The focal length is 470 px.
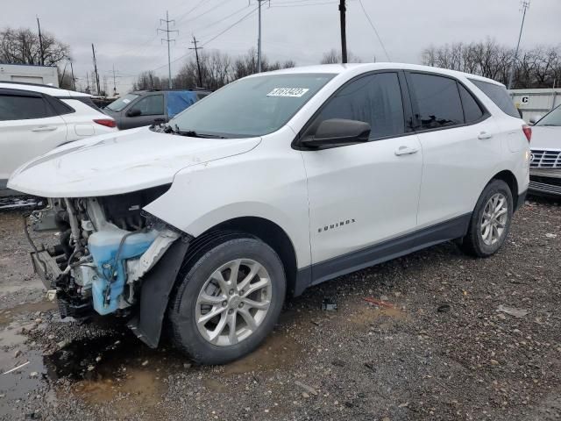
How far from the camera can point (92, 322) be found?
3295 millimetres

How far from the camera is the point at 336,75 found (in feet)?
11.1

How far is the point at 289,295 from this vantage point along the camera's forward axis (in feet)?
10.9

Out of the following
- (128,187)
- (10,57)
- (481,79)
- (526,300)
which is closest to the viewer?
(128,187)

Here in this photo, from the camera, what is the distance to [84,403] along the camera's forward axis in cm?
254

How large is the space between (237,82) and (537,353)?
3164 millimetres

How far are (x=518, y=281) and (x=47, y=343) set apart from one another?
388 centimetres

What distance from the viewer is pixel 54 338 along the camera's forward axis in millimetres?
3209

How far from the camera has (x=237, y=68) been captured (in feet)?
239

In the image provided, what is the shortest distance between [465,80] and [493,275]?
1.85 m

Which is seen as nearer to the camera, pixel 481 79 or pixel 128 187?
pixel 128 187

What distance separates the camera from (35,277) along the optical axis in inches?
166

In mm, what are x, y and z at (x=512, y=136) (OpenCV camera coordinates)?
(2292, -732, 4617)

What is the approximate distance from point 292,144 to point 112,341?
180 cm

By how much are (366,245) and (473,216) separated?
59.7 inches

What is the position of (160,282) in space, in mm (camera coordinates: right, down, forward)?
(-648, 392, 2531)

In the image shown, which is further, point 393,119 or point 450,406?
point 393,119

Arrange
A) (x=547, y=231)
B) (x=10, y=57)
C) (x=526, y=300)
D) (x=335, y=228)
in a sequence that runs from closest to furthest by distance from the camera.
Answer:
(x=335, y=228) → (x=526, y=300) → (x=547, y=231) → (x=10, y=57)

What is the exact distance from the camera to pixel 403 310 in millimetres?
3668

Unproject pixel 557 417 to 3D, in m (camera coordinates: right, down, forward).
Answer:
(1.47, 1.10, 2.48)

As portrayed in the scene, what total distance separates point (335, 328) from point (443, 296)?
114 centimetres

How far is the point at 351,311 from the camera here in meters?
3.62

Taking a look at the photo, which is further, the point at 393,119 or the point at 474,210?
the point at 474,210
